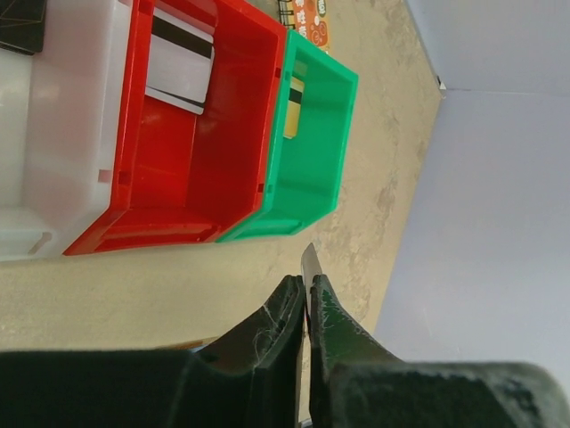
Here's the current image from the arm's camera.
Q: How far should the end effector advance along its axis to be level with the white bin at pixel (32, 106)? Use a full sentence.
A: In the pointing direction, the distance still to close between the jaws and the white bin at pixel (32, 106) is 12.0 cm.
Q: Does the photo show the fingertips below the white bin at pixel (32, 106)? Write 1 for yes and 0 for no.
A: 1.
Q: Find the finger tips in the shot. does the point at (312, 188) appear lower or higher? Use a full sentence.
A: The point at (312, 188) is higher in the shot.
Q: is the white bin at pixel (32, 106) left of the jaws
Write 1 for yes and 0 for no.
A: 1
